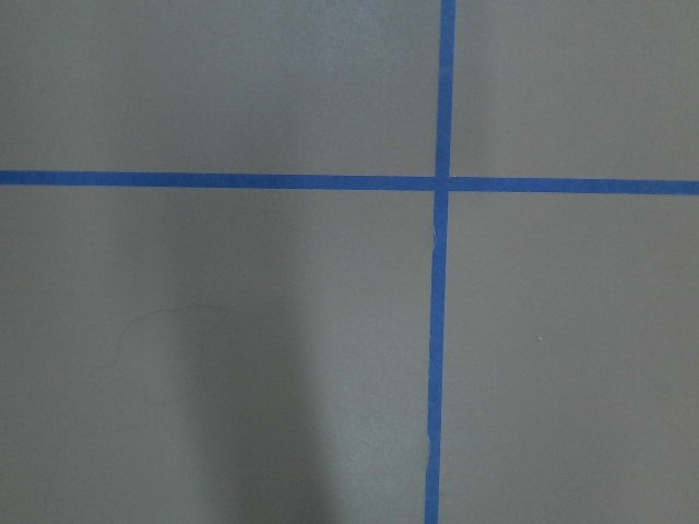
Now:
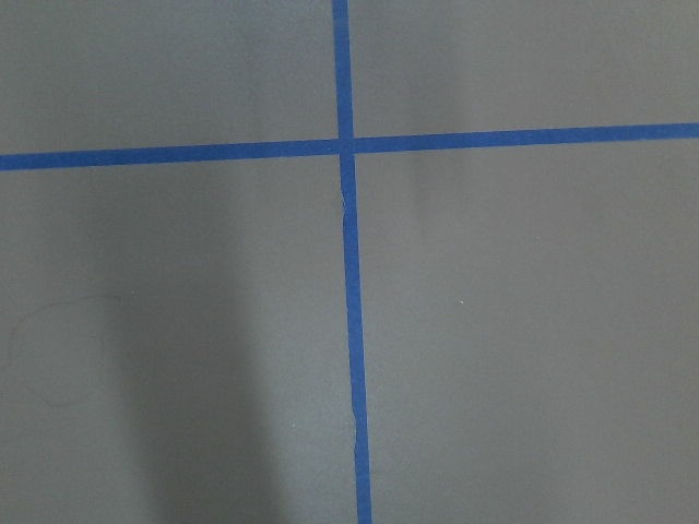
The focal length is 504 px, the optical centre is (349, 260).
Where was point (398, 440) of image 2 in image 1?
[468, 466]
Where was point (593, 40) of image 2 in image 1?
[686, 98]
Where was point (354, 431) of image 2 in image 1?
[427, 454]
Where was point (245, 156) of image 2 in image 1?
[346, 187]
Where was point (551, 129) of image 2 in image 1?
[639, 179]
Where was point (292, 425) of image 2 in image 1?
[368, 442]
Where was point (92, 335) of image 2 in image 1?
[193, 342]
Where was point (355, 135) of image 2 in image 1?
[451, 174]
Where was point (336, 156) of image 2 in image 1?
[432, 193]
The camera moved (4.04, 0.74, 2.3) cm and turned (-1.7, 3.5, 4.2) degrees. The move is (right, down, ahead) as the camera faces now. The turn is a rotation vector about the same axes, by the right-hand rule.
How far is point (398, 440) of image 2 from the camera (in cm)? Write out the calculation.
Match in image 1: (468, 466)
Lens distortion: small
Corrected for the turn = (468, 466) rotated by (1.7, -3.5, -4.2) degrees = (449, 438)
Parallax in x = 449 - 398 = 51 px
Pixels from centre = 449 - 349 = 100 px
Depth = (focal length * move right - pixels from centre * move ahead) / parallax = (504 * 4.04 - 100 * 2.3) / 51 = (2036.16 - 230) / 51 = 1806.16 / 51 = 35.4 cm
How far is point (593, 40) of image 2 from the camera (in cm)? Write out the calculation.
Match in image 1: (686, 98)
Lens distortion: small
Corrected for the turn = (686, 98) rotated by (1.7, -3.5, -4.2) degrees = (634, 65)
Parallax in x = 634 - 593 = 41 px
Pixels from centre = 634 - 349 = 285 px
Depth = (focal length * move right - pixels from centre * move ahead) / parallax = (504 * 4.04 - 285 * 2.3) / 41 = (2036.16 - 655.5) / 41 = 1380.66 / 41 = 33.7 cm
